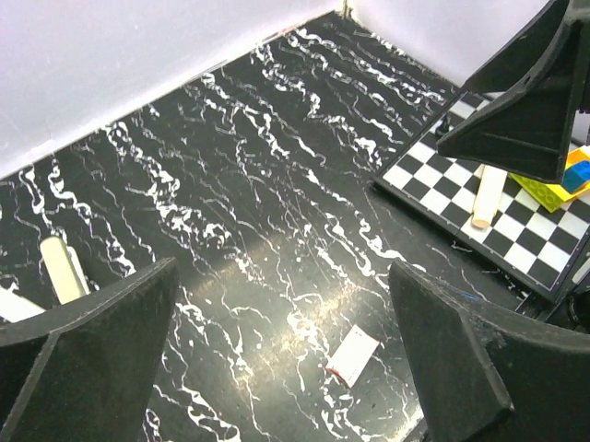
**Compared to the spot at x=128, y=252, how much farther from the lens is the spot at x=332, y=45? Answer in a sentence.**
The range offset of the spot at x=332, y=45 beyond the spot at x=128, y=252 is 25.3 centimeters.

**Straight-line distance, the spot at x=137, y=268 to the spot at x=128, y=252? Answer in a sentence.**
The real-world distance between the spot at x=137, y=268 and the spot at x=128, y=252 is approximately 3.2 centimeters.

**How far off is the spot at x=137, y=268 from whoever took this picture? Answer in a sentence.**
From where the picture was taken, the spot at x=137, y=268 is about 53.4 centimeters away.

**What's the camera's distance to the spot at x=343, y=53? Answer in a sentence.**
The camera sees the spot at x=343, y=53 at a depth of 78.6 centimeters.

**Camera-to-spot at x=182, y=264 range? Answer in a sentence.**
From the viewpoint of this photo, the spot at x=182, y=264 is 53.8 centimeters away.

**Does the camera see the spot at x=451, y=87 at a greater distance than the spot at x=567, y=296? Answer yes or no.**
Yes.

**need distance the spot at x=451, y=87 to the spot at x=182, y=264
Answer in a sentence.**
From the spot at x=451, y=87 to the spot at x=182, y=264 it is 62.4 centimeters.

